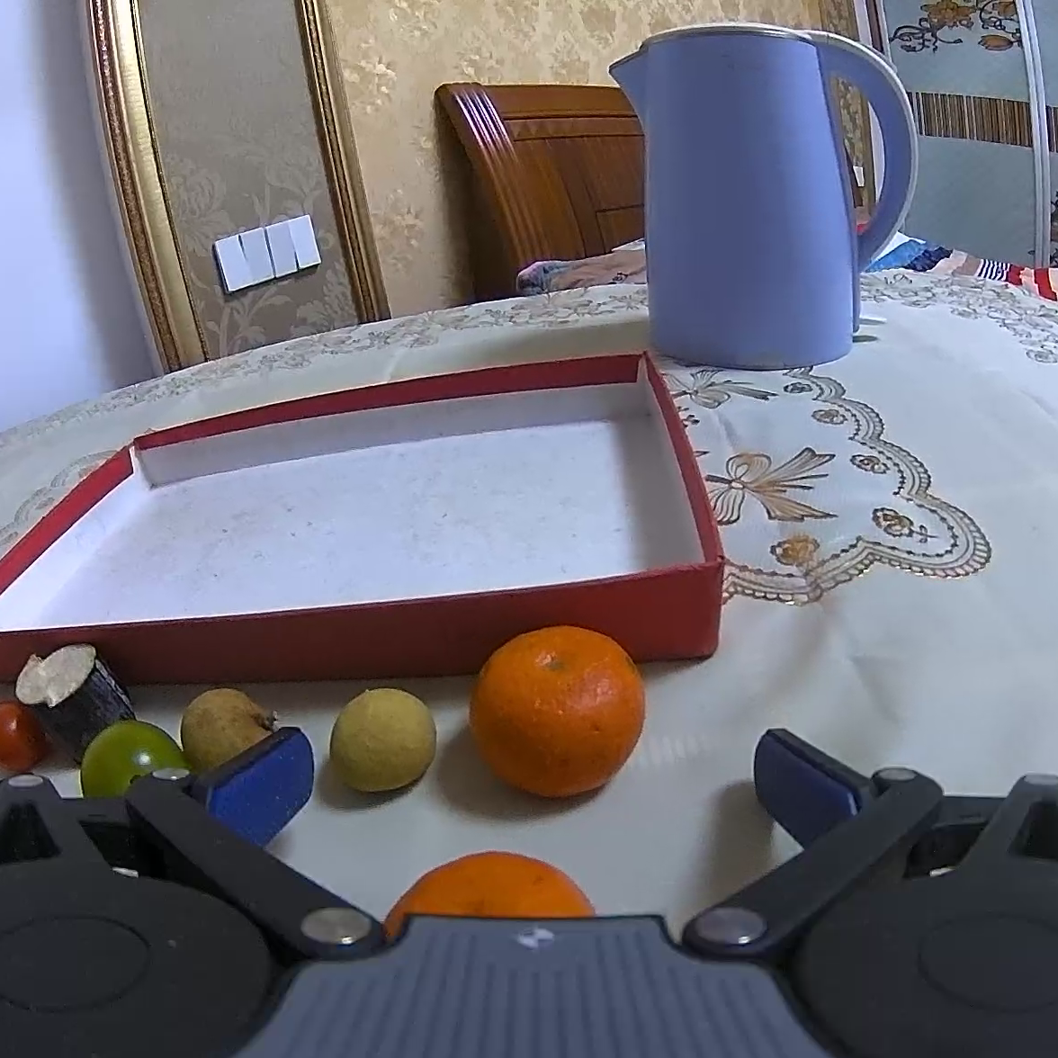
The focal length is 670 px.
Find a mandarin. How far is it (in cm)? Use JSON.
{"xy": [560, 704], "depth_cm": 15.1}
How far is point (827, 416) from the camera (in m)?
0.320
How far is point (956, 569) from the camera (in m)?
0.207
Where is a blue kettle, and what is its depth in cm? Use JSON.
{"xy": [759, 257], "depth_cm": 36.8}
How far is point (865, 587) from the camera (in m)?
0.207
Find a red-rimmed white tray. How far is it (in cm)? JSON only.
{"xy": [390, 530], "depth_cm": 28.2}
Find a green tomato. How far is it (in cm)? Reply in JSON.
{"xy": [130, 748], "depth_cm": 15.4}
